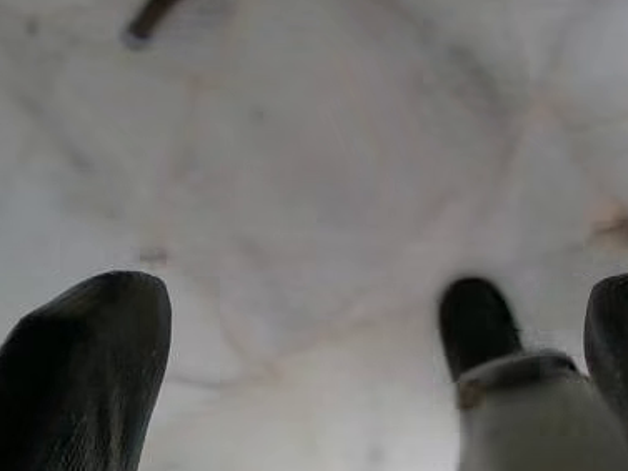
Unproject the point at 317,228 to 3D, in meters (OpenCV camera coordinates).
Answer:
(0.003, -0.006, 0.647)

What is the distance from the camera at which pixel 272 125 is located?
0.652 m

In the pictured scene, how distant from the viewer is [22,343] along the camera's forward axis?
7.1 cm

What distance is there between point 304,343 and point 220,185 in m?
0.173

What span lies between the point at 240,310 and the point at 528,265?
0.276 metres

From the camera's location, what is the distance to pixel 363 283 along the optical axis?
64.1 cm

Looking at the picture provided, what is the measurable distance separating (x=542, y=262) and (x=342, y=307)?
0.620 feet

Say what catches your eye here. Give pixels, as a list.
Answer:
- pale veined floor [343, 133]

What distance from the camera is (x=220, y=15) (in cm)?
66.7

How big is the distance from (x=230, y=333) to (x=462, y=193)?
0.852 feet

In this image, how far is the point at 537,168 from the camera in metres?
0.613

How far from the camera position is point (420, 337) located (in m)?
0.632

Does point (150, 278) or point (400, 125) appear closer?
point (150, 278)

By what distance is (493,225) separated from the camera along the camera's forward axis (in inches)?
24.39

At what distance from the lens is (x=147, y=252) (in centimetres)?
68.2

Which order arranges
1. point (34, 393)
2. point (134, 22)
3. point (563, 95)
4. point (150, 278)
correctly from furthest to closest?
point (134, 22) > point (563, 95) > point (150, 278) > point (34, 393)

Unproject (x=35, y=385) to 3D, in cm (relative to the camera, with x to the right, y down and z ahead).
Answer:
(-2.7, 1.4, 6.5)

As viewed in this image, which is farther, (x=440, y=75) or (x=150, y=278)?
(x=440, y=75)
